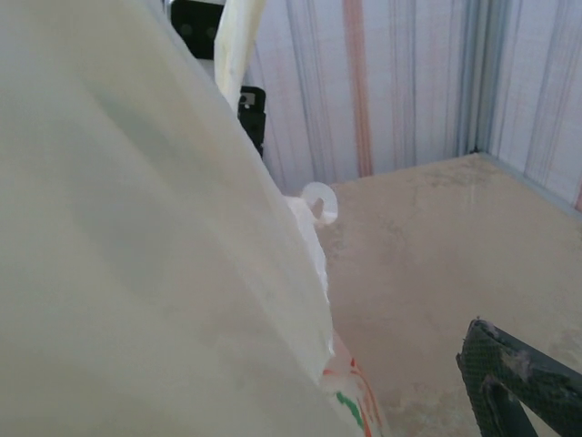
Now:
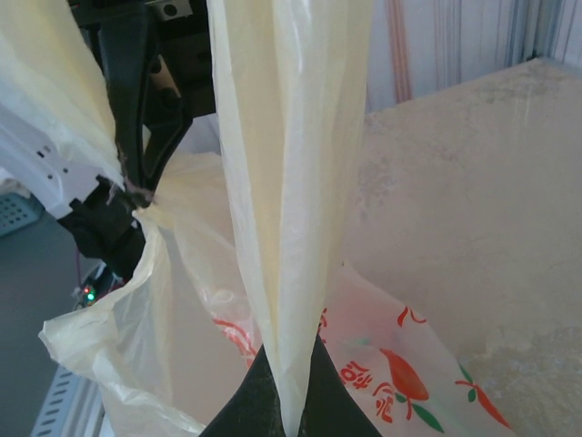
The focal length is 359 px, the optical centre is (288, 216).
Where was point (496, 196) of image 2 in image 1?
[428, 267]
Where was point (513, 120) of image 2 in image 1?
[451, 203]
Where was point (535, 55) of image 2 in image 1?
[476, 149]
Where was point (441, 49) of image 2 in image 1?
[398, 136]
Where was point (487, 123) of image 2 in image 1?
[430, 203]
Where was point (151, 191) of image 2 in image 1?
moved
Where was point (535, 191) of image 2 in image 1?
[460, 266]
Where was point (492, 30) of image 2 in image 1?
[441, 125]
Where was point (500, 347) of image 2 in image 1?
[412, 402]
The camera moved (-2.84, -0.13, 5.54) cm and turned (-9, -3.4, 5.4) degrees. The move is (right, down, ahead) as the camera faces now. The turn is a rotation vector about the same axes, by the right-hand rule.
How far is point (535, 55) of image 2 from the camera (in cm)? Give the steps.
In image 1: (476, 149)
Lens distortion: small
Without the rotation = (476, 149) rotated by (9, 3.4, -5.4) degrees = (503, 65)
Shift in x = 503 - 535 = -32 px
Pixels from centre = 503 - 288 = 215 px
Depth = (focal length * move right - pixels from centre * move ahead) / shift = (359 * (-2.84) - 215 * 5.54) / (-32) = (-1019.56 - 1191.1) / (-32) = -2210.66 / (-32) = 69.1 cm
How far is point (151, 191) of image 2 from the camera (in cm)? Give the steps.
In image 1: it moved, so can't triangulate
Depth by eye ~ 15.9 cm
